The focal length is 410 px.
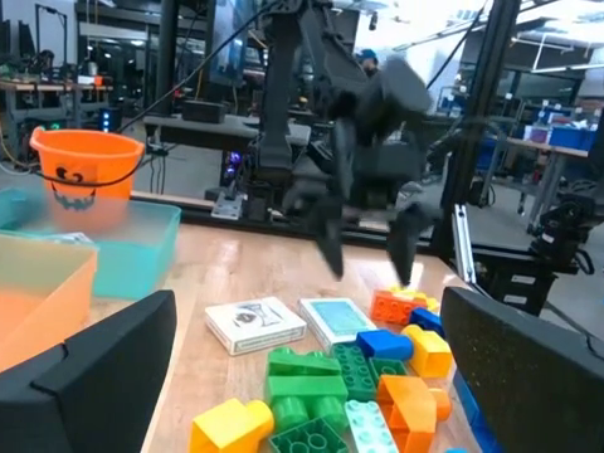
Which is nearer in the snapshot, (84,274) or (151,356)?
(151,356)

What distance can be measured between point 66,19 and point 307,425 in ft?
16.205

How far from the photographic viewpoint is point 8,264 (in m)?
0.410

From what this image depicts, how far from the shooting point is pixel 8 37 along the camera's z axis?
362.5 centimetres

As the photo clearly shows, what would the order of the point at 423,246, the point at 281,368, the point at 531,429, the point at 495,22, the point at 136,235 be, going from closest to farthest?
1. the point at 531,429
2. the point at 281,368
3. the point at 136,235
4. the point at 495,22
5. the point at 423,246

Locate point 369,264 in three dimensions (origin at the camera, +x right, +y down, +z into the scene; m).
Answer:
(0.110, 0.064, 0.688)

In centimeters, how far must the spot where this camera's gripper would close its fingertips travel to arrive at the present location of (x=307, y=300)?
38.9

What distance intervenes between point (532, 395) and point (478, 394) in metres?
0.018

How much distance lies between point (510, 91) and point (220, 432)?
5.558 m

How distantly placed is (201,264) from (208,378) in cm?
24.3

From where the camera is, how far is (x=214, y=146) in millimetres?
1121

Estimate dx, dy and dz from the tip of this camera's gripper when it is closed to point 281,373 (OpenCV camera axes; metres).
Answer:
(-0.019, 0.103, 0.232)

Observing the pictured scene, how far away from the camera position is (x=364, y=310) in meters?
0.532

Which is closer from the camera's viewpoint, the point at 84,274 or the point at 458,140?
the point at 84,274

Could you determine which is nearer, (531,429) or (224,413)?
(531,429)

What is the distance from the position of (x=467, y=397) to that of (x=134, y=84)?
4.846 m

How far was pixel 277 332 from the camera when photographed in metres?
0.424

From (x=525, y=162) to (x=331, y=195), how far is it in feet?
15.896

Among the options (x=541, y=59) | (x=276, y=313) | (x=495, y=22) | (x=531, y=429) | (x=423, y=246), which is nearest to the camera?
(x=531, y=429)

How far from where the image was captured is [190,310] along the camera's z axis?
1.493 ft

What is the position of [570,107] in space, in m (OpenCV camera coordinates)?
(3.022, -1.344, 4.843)

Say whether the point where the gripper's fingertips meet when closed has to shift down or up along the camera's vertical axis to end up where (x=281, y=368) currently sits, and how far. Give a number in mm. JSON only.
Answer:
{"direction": "down", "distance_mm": 99}

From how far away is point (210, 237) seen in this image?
2.249ft

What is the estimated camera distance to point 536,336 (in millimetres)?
78

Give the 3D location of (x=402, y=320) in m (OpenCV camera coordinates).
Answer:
(0.121, 0.114, 0.506)

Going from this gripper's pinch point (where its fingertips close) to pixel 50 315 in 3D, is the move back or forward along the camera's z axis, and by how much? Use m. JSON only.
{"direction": "forward", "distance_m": 0.205}

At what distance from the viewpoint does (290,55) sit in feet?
2.224
